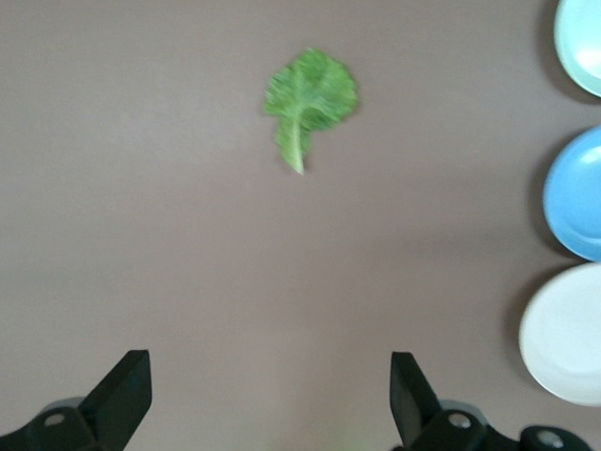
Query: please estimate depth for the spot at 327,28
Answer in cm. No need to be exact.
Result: Roughly 57 centimeters.
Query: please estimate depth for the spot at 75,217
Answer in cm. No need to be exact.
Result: Roughly 65 centimeters.
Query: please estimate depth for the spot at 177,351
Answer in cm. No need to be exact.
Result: Roughly 68 centimeters.
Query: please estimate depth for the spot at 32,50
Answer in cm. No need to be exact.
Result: Roughly 60 centimeters.
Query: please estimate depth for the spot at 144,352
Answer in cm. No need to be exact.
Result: Roughly 15 centimeters.
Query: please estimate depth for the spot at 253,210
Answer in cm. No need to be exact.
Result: Roughly 63 centimeters.
